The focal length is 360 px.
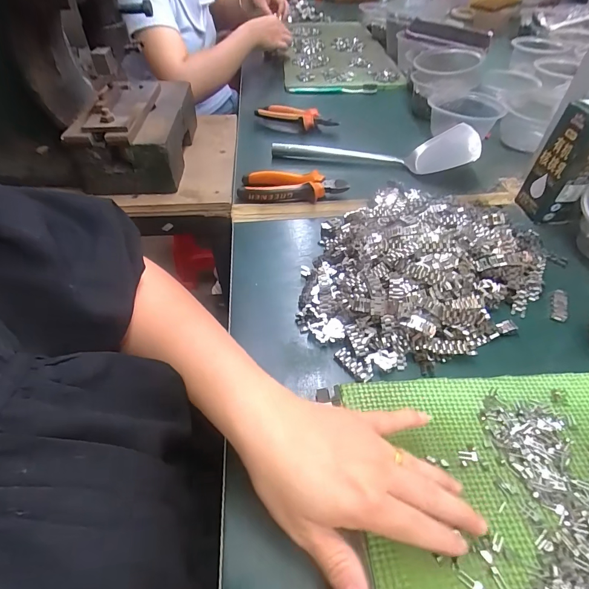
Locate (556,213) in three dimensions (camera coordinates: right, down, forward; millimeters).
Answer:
(336, -104, 473)

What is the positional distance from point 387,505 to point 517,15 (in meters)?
1.444

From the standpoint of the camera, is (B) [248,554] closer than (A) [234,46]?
Yes

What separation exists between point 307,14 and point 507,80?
844 mm

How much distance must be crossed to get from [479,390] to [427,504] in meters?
0.121

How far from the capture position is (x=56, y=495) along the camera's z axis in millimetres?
152

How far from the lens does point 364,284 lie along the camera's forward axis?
351 mm

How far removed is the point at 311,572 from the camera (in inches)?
9.30

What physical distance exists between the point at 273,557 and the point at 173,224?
44.3 cm

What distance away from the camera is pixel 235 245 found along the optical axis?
0.459 metres

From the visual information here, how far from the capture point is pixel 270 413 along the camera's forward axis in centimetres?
23.5

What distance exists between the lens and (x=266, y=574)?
236mm

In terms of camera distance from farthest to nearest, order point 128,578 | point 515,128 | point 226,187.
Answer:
1. point 515,128
2. point 226,187
3. point 128,578

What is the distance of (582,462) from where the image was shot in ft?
0.919

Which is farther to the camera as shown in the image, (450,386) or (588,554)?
(450,386)

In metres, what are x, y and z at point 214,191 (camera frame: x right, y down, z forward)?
(-0.124, -0.158, 0.545)

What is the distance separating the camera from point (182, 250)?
568mm

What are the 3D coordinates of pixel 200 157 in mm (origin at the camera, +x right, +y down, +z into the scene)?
(-170, -248, 636)

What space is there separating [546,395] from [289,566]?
0.246m

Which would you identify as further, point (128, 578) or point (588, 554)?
point (588, 554)

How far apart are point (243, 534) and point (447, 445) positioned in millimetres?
164

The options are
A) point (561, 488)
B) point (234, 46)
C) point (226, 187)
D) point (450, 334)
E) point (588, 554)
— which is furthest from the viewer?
point (234, 46)

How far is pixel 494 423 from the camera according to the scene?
29.6 cm
